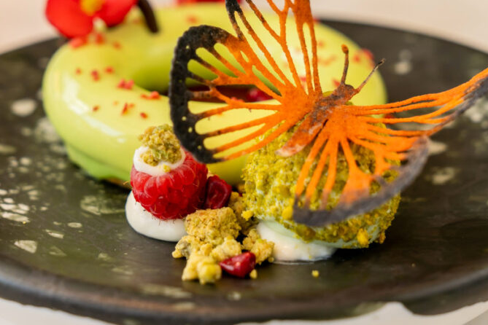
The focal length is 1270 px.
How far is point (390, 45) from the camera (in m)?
0.461
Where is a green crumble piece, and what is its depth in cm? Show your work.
Location: (282, 187)
Edge pixels: (241, 172), (389, 223)
Apparent size = √((389 - 241)² + (223 - 172)²) = 157 px
True size ≈ 3.8 cm
Distance from the camera = focal length × true size / apparent size = 1270 × 3.8 / 157 = 30.7 cm
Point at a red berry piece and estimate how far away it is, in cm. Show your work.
Location: (171, 189)
Edge pixels: (135, 197), (206, 181)
Apparent size = √((206 - 135)² + (197 - 181)²) = 73 px
True size ≈ 1.9 cm
Distance from the camera = focal length × true size / apparent size = 1270 × 1.9 / 73 = 33.1 cm
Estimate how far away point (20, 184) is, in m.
0.363
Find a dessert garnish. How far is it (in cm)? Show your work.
Location: (303, 88)
Edge pixels: (226, 8), (408, 183)
Apparent size = √((408 - 226)² + (183 - 8)²) = 252 px
True size ≈ 6.1 cm
Distance from the camera = focal length × true size / apparent size = 1270 × 6.1 / 252 = 30.7 cm
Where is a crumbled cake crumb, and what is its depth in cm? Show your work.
Location: (219, 241)
Edge pixels: (175, 258), (256, 224)
Apparent size = √((256 - 175)² + (258 - 224)²) = 88 px
True size ≈ 2.2 cm
Distance from the camera = focal length × true size / apparent size = 1270 × 2.2 / 88 = 31.8 cm
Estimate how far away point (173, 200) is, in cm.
32.0
